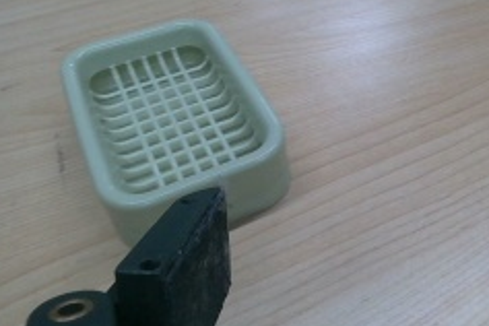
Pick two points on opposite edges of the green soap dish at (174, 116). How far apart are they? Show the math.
Real span ≈ 8.3 cm
Edges: (86, 156), (266, 105)
Span in pixels = √((266 − 86)² + (156 − 105)²) = 187 px
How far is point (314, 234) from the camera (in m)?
0.21
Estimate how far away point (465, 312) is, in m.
0.18
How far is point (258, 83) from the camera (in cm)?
26.9
